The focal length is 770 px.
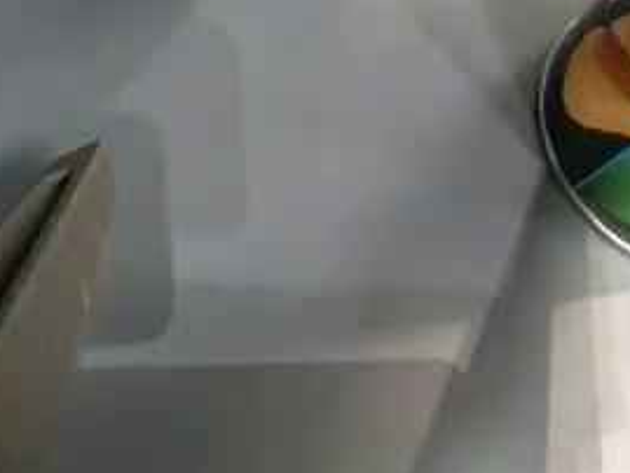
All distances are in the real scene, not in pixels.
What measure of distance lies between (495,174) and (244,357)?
2.55 inches

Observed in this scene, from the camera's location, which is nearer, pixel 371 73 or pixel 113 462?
pixel 113 462

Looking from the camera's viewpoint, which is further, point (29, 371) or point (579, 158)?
point (579, 158)

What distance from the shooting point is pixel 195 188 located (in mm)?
154

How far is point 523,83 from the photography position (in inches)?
6.68

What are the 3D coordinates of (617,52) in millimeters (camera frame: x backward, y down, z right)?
(-134, -33, 55)

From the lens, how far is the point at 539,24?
0.175 meters

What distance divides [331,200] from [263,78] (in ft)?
0.101

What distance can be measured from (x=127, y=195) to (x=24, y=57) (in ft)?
0.122

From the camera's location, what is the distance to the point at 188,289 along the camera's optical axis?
0.484ft

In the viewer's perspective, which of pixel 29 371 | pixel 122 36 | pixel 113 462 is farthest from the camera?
pixel 122 36

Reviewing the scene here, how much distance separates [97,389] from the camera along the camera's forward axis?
140 mm

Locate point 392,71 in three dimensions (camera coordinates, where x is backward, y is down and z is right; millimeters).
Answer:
(-167, -36, 17)

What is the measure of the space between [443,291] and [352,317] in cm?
1.9

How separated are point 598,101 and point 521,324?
0.046 metres

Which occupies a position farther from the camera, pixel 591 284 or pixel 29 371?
pixel 591 284

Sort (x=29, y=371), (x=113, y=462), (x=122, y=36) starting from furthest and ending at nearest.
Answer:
(x=122, y=36) → (x=113, y=462) → (x=29, y=371)

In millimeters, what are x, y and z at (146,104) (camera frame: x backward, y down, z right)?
(-159, -27, -34)

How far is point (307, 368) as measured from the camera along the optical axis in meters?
0.145

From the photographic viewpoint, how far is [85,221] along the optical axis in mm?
115

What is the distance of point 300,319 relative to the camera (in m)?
0.148

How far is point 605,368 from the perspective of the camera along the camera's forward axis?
151 millimetres

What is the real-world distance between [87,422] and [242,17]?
0.089 m
